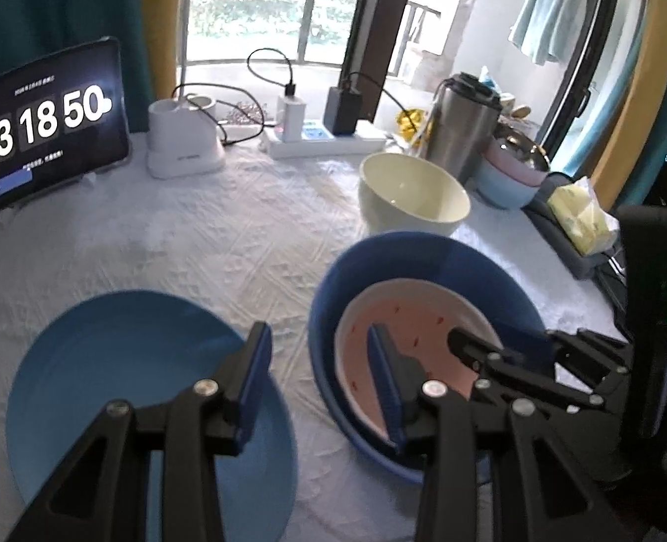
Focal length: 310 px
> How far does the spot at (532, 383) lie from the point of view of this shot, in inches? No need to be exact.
4 in
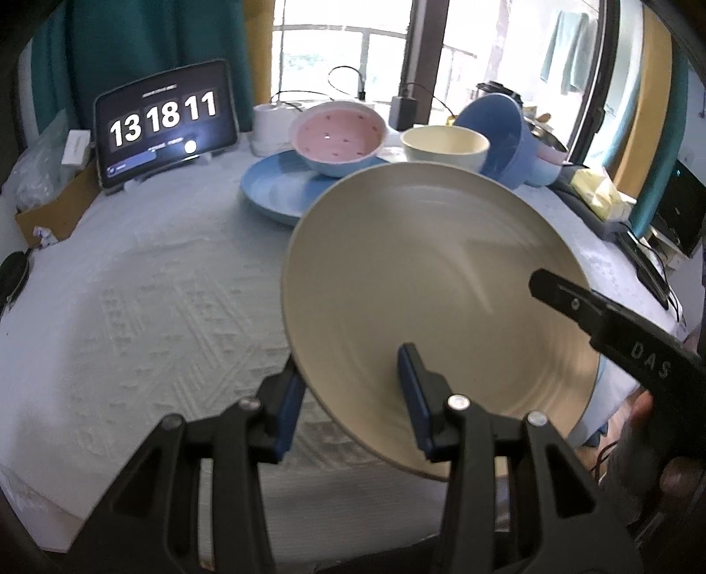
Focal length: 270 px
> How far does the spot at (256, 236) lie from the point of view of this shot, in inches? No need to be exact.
9 in
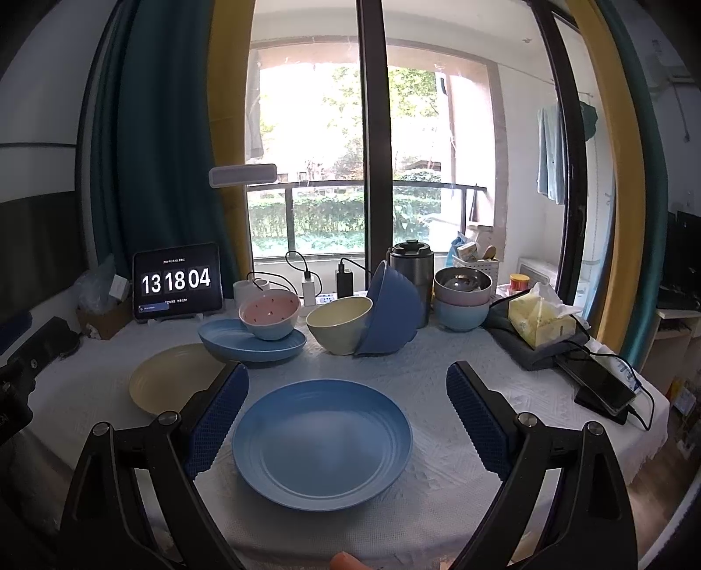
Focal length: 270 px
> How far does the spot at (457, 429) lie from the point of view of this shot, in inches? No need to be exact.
11 in
